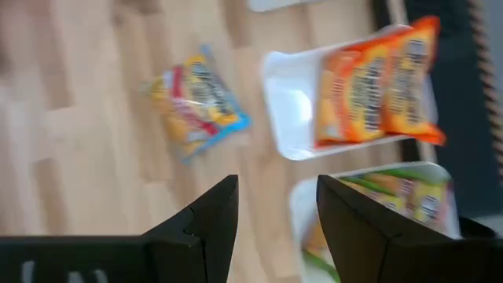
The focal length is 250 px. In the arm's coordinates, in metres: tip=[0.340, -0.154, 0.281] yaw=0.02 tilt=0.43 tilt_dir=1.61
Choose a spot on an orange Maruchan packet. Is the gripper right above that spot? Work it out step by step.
Orange Maruchan packet: pixel (405, 121)
Spot straight below the gripper: (262, 167)
Gap right in the picture ≈ 0.167 m
Gap up in the picture ≈ 0.057 m
Picture right, in the arm's axes = (cos(yaw), sin(yaw)) = (cos(0.02), sin(0.02)) = (1.000, 0.020)
Picture up, in the arm's axes = (-sin(yaw), cos(yaw)) = (-0.020, 1.000)
Move = gap right · picture right + gap up · picture up = 0.167 · (1.000, 0.020) + 0.057 · (-0.020, 1.000) = (0.166, 0.060) m
New position = tip + move = (0.340, -0.154) + (0.166, 0.060) = (0.506, -0.094) m
Length of the move = √(0.166² + 0.060²) = 0.177 m
Lined up (within 0.02 m)? 0.177 ≥ 0.02, so no
